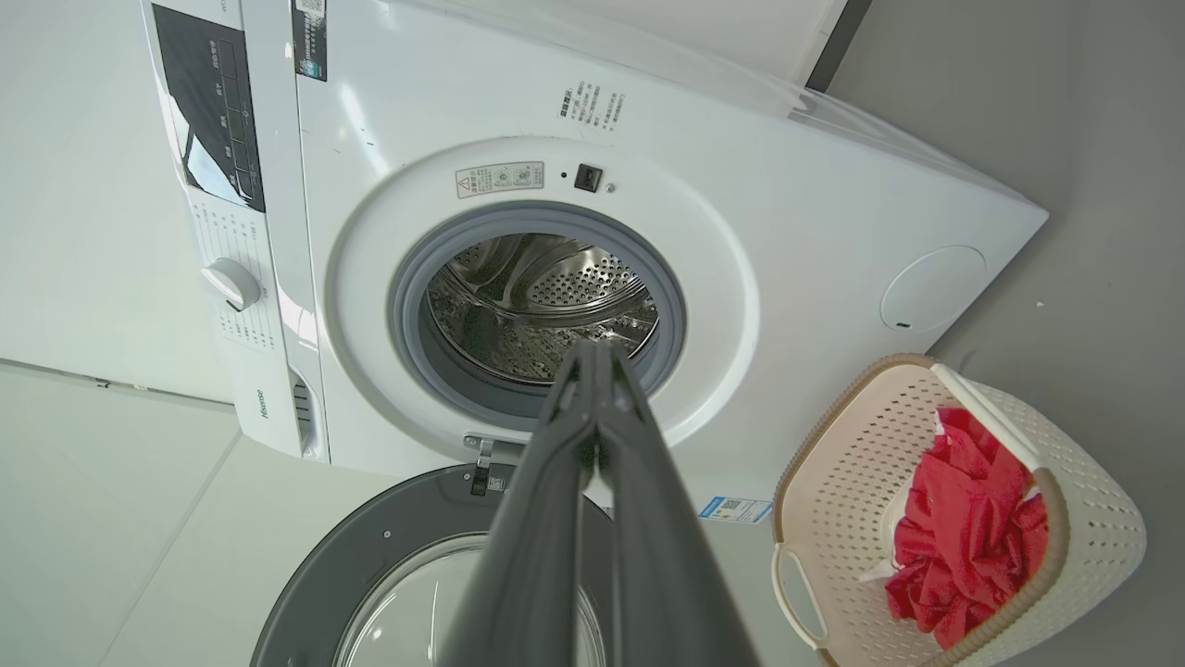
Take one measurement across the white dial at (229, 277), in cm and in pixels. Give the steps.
True size: about 5.2 cm
Edge pixels: (217, 261), (250, 304)
Apparent size = sqrt((250 - 217)^2 + (304 - 261)^2) = 54 px
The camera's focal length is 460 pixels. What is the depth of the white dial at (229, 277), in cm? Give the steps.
Distance = focal length * true size / apparent size = 460 * 5.2 / 54 = 44.3 cm
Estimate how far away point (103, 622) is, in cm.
101.5
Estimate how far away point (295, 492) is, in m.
1.380
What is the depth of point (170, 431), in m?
1.441
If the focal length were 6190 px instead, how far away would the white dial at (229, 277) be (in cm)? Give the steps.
Distance = focal length * true size / apparent size = 6190 * 5.2 / 54 = 596.1 cm
